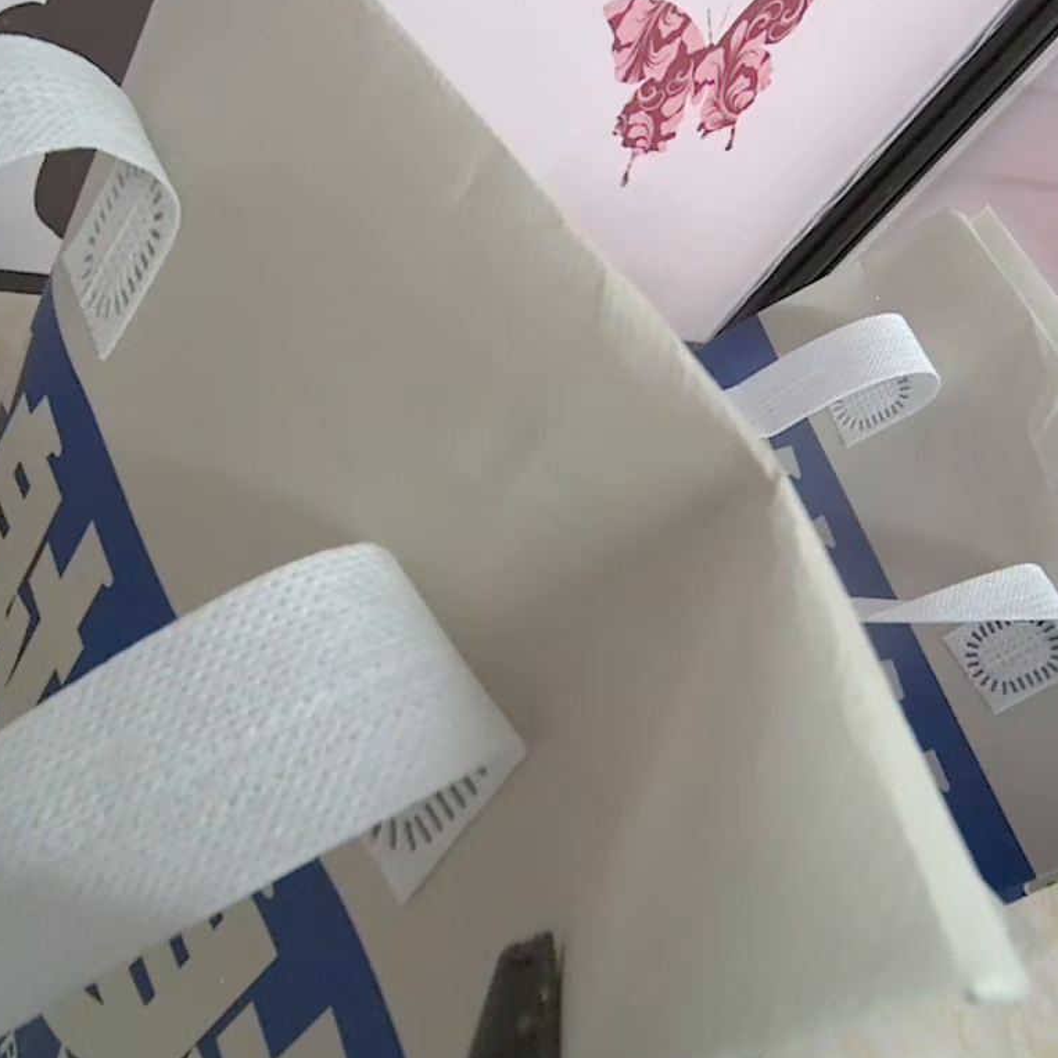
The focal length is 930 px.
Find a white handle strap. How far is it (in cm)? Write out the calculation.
Location: (864, 370)
Opposite edges: (809, 341), (859, 440)
Span in pixels = √((859 - 809)² + (440 - 341)²) = 111 px
Actual span ≈ 3.7 cm
Depth = focal length × actual span / span in pixels = 930 × 3.7 / 111 = 31.0 cm
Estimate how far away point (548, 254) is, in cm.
10.3
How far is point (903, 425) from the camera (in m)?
0.314
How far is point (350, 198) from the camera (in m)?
0.120
